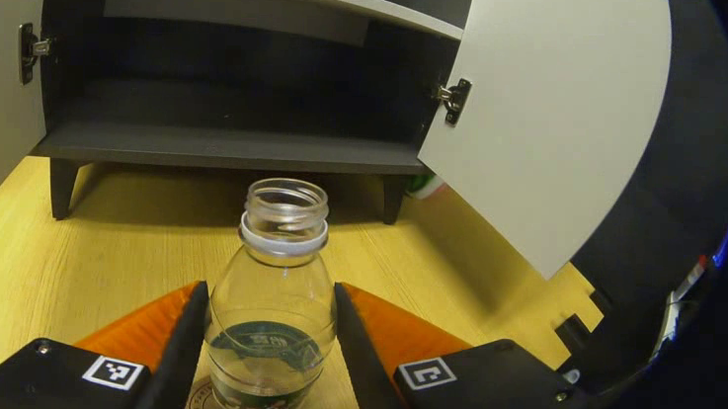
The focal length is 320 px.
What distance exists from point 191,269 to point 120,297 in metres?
0.09

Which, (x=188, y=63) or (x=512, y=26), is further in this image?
(x=188, y=63)

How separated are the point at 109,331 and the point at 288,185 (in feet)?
0.33

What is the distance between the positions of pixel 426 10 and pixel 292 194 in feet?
1.37

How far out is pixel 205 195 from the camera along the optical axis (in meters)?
0.39

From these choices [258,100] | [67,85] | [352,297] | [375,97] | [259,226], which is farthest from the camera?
[375,97]

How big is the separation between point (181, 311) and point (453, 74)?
36.1cm

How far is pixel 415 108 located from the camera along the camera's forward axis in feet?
1.34

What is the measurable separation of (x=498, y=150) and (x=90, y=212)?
0.47 m

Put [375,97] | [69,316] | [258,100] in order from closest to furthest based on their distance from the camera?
[69,316]
[258,100]
[375,97]

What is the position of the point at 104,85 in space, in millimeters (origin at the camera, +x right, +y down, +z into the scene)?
(-359, -185, 302)

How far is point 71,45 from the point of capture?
19.7 cm

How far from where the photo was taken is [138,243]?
280mm

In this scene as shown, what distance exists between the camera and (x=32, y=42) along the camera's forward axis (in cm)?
10.7

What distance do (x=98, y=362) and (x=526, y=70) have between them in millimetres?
363

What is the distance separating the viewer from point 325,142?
0.36 metres

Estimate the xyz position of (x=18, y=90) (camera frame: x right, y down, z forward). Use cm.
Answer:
(-25.6, -9.0, 11.3)

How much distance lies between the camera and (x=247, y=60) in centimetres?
46.1

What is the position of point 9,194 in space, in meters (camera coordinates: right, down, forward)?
(-0.454, 0.012, 0.217)

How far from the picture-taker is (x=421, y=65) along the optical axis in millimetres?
389

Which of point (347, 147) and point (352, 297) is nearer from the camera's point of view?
point (352, 297)

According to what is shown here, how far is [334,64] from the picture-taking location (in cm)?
53.3

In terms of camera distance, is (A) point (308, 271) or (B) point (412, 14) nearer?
(A) point (308, 271)
